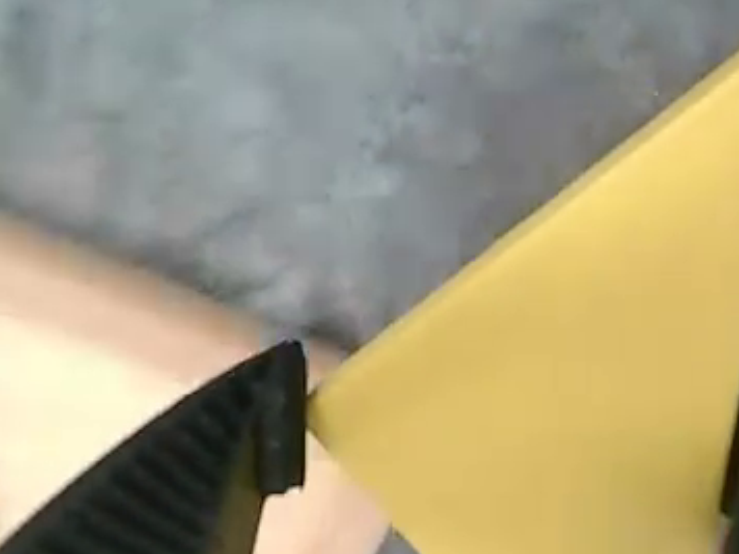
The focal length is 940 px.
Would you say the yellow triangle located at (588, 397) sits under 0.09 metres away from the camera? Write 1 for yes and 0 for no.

0

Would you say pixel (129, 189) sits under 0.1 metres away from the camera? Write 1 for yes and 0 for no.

0

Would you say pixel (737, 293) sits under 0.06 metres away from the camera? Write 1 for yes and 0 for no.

0

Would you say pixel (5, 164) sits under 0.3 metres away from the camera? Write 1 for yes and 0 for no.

1

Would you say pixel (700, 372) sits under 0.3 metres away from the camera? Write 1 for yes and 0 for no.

1

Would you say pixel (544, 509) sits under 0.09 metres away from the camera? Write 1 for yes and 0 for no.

0

